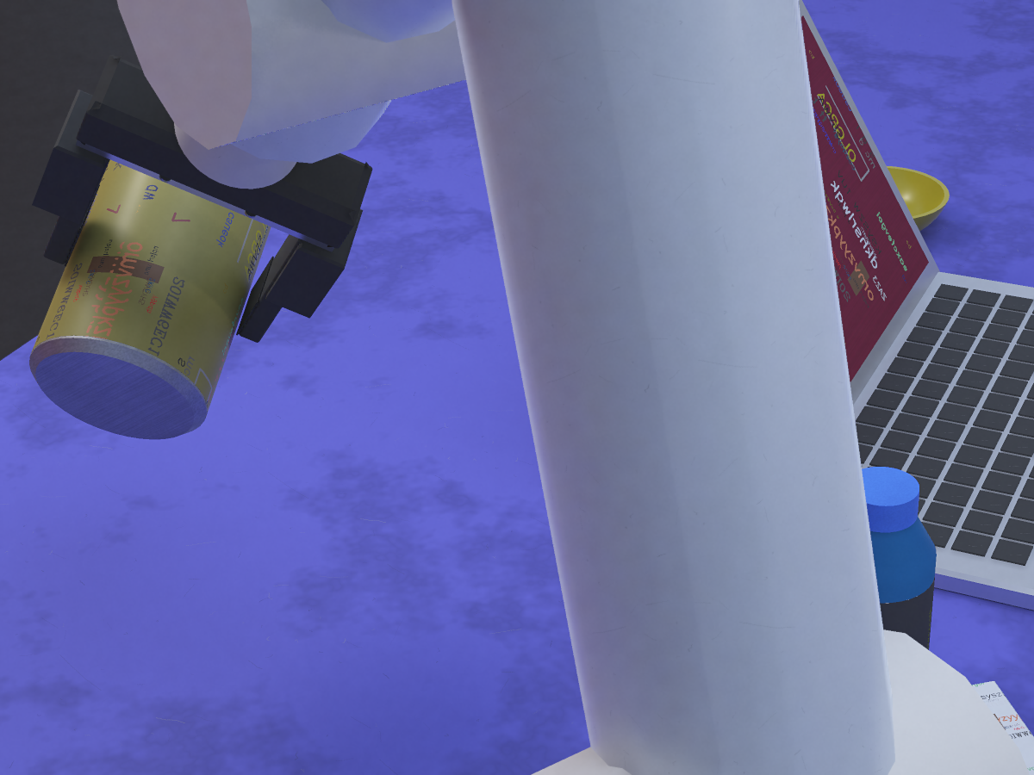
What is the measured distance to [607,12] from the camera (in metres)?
0.438

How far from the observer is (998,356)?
3.598 ft

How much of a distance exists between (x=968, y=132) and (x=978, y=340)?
32.8 cm

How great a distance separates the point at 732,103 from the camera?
1.472 ft

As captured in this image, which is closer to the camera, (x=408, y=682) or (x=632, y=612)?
(x=632, y=612)

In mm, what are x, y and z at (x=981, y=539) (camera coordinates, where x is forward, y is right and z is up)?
(945, 220, -72)

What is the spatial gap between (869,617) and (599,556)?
7.2 cm

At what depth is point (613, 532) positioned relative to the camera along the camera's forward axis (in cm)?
48.2

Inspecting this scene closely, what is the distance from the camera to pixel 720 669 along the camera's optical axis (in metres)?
0.485

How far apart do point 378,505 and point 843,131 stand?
0.353 m

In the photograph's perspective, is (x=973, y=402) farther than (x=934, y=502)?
Yes

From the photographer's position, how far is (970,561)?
0.932 m

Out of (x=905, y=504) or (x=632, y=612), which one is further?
(x=905, y=504)

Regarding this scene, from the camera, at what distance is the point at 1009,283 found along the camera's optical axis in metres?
1.172

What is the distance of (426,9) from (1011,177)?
852mm

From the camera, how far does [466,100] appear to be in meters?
1.485

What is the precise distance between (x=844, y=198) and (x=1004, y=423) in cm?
16.5

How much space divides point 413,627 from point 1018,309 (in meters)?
0.429

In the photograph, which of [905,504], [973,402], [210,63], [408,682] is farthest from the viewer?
[973,402]

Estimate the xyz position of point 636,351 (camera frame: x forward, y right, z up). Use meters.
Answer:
(0.463, 0.028, 0.008)

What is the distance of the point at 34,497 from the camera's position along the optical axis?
40.66 inches

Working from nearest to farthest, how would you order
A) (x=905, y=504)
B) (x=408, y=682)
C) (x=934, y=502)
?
(x=905, y=504) → (x=408, y=682) → (x=934, y=502)

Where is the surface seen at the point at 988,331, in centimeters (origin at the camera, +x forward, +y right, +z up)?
(112.0, 26.5, 3.1)
